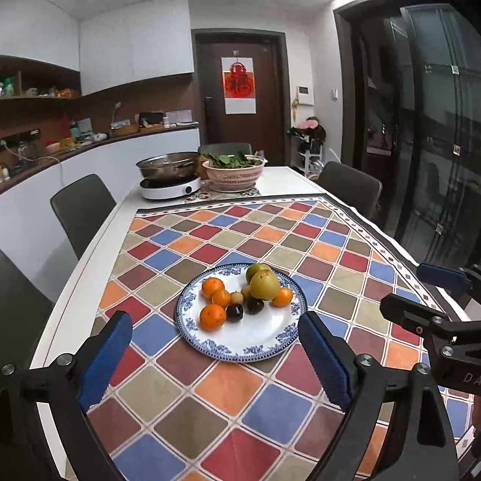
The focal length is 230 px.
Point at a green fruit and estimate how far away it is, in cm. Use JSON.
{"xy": [265, 284], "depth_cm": 34.0}
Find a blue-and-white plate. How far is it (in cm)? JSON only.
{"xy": [263, 335], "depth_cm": 32.6}
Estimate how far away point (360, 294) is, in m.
0.37
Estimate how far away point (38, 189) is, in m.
0.89
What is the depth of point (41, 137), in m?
1.29
